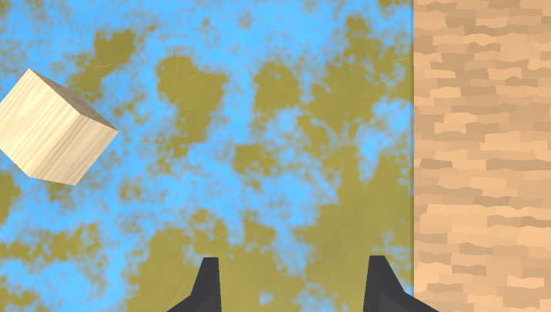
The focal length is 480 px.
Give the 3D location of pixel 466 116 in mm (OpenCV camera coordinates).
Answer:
(391, -80, 989)

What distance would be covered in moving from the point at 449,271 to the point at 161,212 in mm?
801

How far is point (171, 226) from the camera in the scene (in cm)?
28.1

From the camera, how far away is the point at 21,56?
1.043 feet

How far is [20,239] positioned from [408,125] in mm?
245

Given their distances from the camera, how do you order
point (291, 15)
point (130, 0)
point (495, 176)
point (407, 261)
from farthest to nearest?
point (495, 176), point (130, 0), point (291, 15), point (407, 261)

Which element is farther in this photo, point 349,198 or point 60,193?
point 60,193

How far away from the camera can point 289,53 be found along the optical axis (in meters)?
0.287

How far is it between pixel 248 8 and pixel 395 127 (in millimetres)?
116

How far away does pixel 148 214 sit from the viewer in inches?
11.21

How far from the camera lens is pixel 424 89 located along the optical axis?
101.2 centimetres

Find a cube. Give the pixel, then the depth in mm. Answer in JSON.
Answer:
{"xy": [48, 130], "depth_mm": 256}

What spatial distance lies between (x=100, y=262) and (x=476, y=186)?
0.847 m

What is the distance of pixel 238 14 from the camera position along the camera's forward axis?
0.297 m

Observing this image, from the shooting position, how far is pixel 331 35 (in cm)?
28.5

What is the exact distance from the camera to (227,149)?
0.283 m

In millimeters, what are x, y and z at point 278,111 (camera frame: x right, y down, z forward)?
(2, -26, 282)
